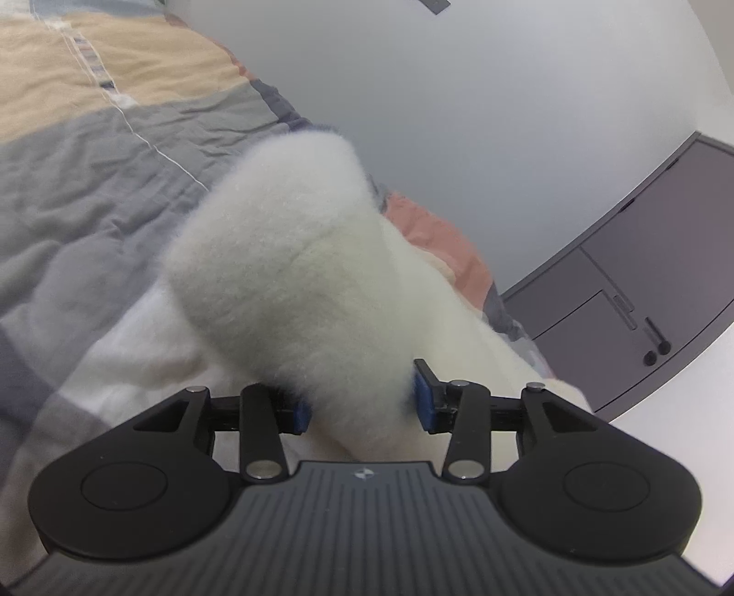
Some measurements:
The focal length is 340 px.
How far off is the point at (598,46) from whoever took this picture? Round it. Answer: About 1.06 meters.
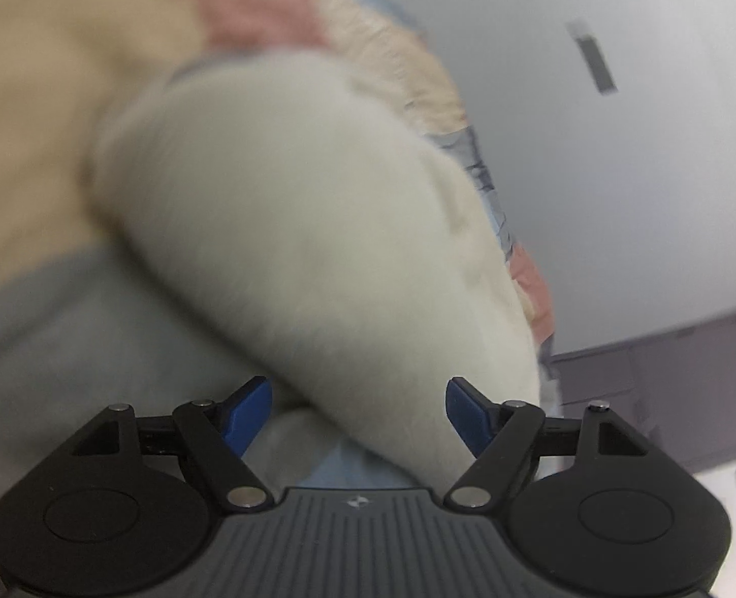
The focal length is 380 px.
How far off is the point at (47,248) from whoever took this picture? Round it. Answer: About 0.10 meters.
